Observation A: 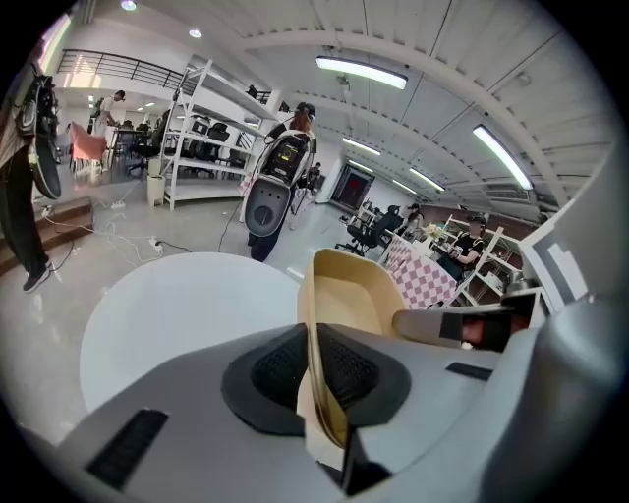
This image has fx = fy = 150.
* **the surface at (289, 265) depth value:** 1.63 meters
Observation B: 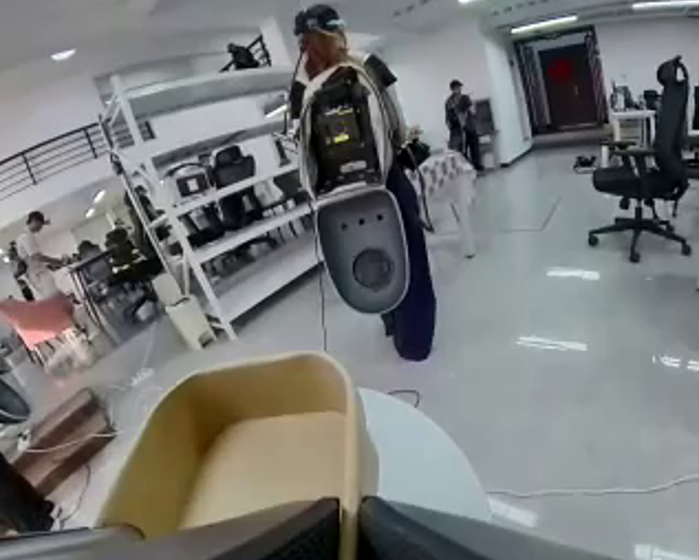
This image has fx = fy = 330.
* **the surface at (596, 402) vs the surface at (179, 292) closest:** The surface at (596, 402)
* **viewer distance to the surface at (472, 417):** 1.07 meters
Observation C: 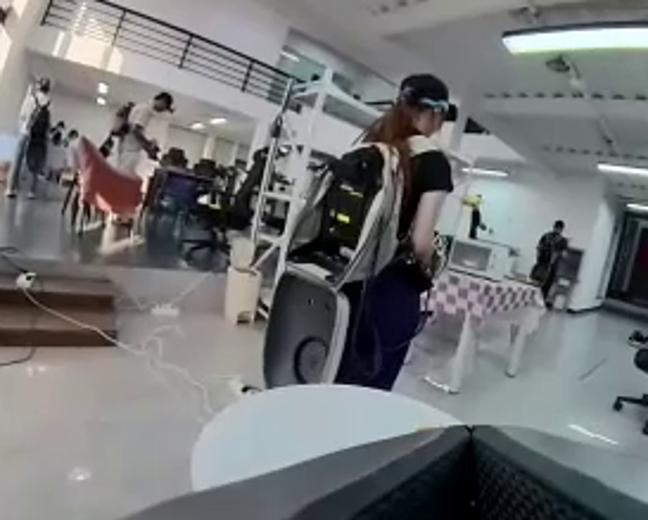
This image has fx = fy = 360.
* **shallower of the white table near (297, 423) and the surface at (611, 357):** The white table near (297, 423)
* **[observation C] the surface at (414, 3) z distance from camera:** 2.60 meters
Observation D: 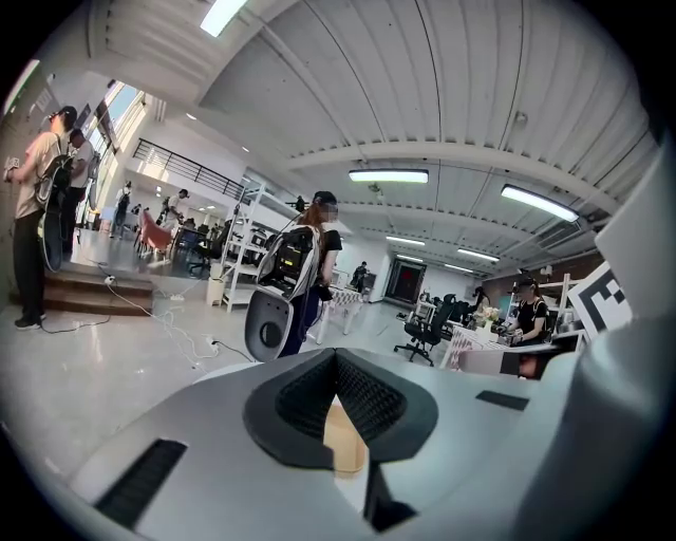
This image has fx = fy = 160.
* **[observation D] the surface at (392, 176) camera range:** 1.93 meters
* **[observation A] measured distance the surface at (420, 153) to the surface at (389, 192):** 1.93 meters
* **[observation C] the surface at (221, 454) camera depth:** 0.52 meters
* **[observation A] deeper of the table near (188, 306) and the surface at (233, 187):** The surface at (233, 187)
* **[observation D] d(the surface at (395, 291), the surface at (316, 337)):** 3.98 meters
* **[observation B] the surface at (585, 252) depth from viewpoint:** 1.92 meters
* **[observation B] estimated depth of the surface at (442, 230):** 3.21 meters
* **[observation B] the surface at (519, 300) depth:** 1.67 meters
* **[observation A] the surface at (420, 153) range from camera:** 2.79 meters
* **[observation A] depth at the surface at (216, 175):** 2.92 meters
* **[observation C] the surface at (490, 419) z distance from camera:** 1.81 meters
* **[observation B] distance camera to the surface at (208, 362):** 2.14 meters
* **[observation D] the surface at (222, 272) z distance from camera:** 2.24 meters
